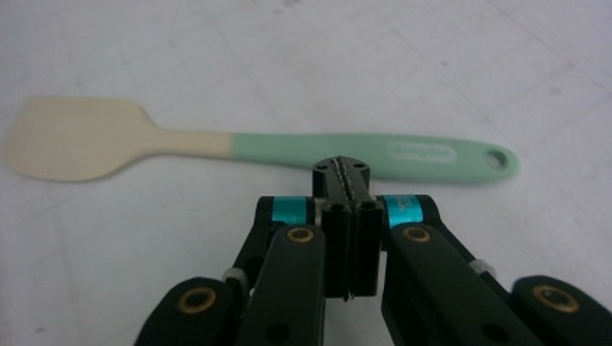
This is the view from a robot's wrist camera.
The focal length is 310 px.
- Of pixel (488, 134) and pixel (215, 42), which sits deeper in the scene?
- Pixel (215, 42) is further.
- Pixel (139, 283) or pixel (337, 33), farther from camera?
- Pixel (337, 33), I'd say.
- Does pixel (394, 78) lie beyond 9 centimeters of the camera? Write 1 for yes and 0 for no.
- 1
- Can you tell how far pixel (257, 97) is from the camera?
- It's 13.7 centimeters away.
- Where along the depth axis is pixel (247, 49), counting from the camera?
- About 15.0 centimeters from the camera.
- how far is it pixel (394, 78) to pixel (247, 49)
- Best guess: 7.0 centimeters.
